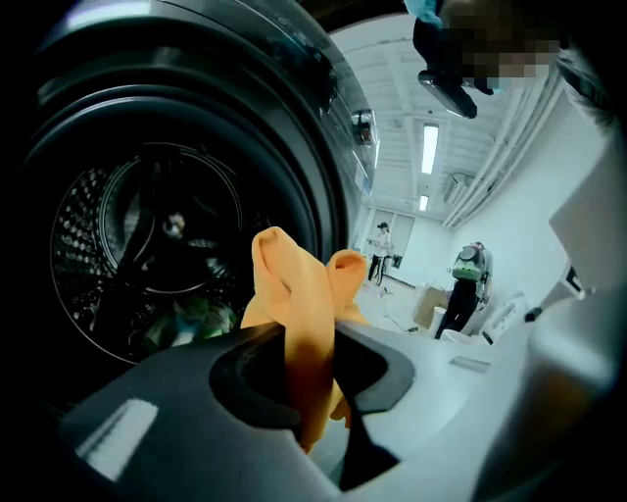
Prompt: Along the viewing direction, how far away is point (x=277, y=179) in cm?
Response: approximately 13.2 cm

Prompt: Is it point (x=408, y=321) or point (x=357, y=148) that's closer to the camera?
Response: point (x=357, y=148)

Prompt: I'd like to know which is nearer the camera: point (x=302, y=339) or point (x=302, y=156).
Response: point (x=302, y=339)

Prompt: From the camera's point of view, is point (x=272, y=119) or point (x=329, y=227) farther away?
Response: point (x=329, y=227)

